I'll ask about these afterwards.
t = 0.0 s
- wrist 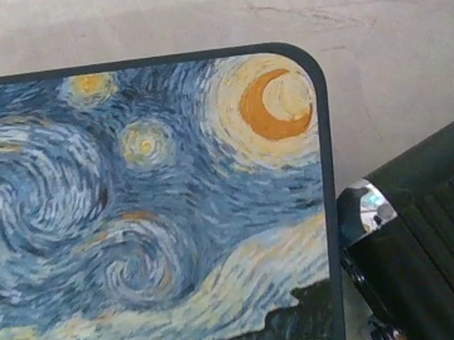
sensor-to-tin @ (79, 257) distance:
0.13 m.
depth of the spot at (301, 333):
0.12 m.
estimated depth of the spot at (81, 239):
0.13 m.
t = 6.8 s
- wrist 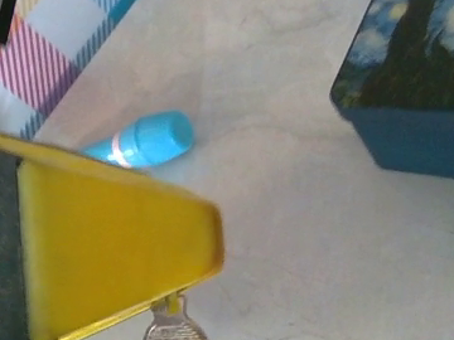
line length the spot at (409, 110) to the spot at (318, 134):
0.12 m.
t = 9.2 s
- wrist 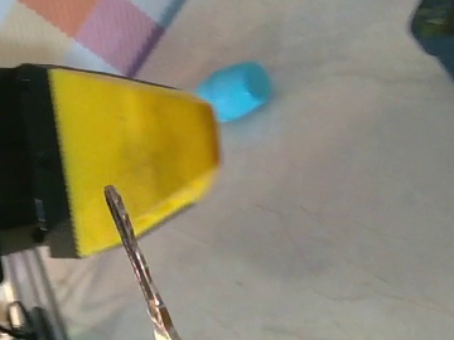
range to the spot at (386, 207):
0.31 m.
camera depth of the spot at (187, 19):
0.63 m.
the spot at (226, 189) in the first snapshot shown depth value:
0.13 m.
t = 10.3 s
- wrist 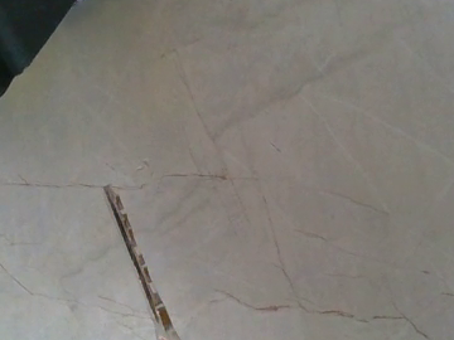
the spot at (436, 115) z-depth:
0.18 m.
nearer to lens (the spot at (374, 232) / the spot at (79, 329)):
The spot at (374, 232).
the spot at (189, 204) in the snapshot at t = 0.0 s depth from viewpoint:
0.13 m.
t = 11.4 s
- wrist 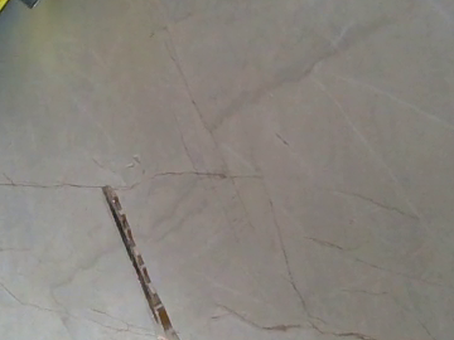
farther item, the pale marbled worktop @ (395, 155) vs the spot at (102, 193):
The spot at (102, 193).
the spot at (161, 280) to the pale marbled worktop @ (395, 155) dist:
0.09 m.
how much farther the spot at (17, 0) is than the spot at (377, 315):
0.06 m.
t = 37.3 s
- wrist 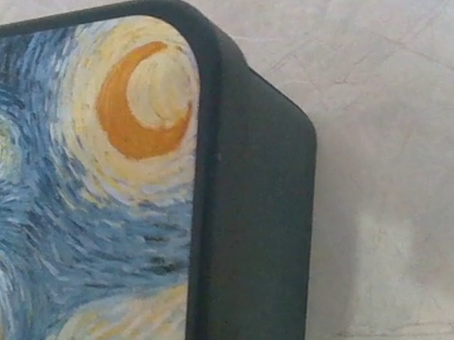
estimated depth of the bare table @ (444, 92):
0.13 m.
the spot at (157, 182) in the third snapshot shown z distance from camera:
0.13 m.
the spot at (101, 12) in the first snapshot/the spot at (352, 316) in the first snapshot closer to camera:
The spot at (352, 316) in the first snapshot.
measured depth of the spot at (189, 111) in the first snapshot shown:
0.14 m.
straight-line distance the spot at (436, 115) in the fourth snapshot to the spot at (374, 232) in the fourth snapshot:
0.05 m.
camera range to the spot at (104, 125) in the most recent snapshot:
0.09 m.
